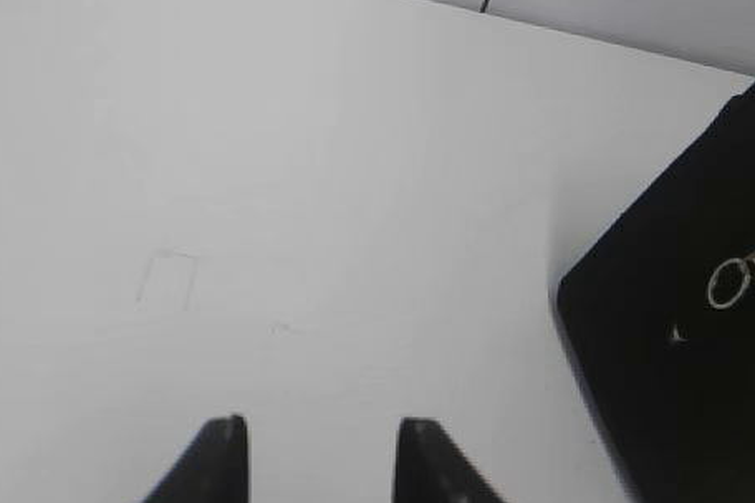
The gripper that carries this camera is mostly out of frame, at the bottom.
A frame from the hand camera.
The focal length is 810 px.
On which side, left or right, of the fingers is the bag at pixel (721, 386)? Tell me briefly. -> Right, as far as I can tell.
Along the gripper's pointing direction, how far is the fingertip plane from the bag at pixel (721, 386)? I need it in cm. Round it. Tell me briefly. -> The bag at pixel (721, 386): 22 centimeters.
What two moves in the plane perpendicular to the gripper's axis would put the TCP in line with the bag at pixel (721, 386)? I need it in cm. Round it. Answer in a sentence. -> Move the gripper 18 centimeters right and 10 centimeters down.
